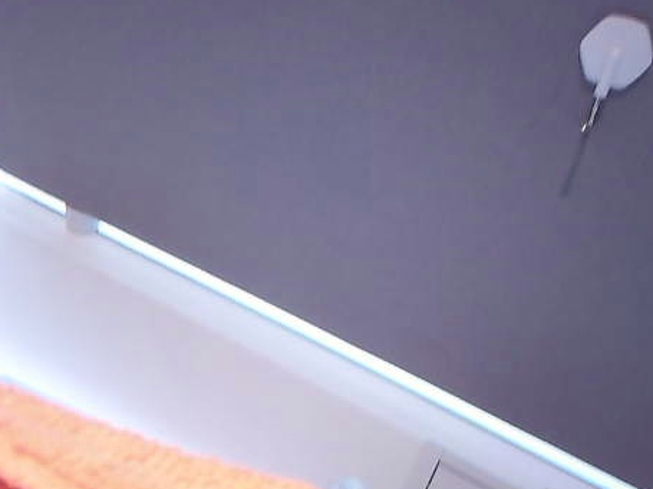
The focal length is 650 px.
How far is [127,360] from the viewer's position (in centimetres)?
41.9

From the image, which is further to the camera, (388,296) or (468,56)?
(388,296)

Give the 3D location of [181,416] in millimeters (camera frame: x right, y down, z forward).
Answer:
(-85, 101, 391)

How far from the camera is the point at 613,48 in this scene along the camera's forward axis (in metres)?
0.28

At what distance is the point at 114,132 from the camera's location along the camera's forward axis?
1.473 ft

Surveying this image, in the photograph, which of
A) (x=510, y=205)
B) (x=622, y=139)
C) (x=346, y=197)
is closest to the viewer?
(x=622, y=139)

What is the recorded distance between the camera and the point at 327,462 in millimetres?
381

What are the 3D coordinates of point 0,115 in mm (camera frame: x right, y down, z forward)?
(-231, -92, 490)

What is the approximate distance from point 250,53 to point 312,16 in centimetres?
4.6

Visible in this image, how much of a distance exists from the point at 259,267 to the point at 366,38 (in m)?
0.17

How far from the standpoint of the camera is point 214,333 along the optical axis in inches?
17.86

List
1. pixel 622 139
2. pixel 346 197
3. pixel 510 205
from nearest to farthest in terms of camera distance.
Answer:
pixel 622 139 < pixel 510 205 < pixel 346 197

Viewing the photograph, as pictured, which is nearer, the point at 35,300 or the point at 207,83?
the point at 207,83

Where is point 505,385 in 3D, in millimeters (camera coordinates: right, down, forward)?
(110, 87, 394)

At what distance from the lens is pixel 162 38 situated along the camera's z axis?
0.40 m

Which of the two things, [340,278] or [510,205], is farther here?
[340,278]

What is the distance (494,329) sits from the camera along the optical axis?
37.9cm

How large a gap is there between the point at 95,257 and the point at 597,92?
365 millimetres

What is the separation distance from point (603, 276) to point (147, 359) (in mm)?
279

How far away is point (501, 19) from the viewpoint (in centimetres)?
30.2

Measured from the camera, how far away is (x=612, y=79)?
0.29 meters

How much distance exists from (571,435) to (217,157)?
10.98 inches

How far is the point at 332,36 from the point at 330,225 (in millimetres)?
112
